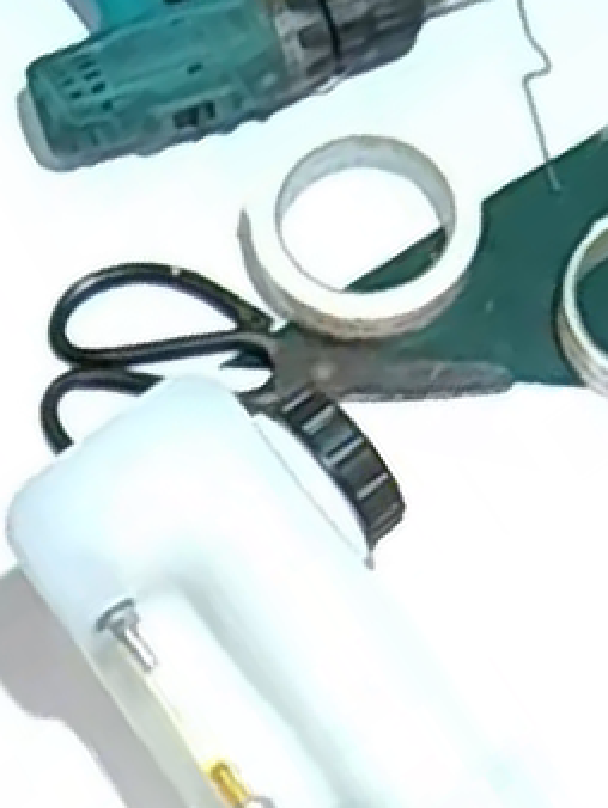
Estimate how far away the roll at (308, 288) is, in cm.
74.8
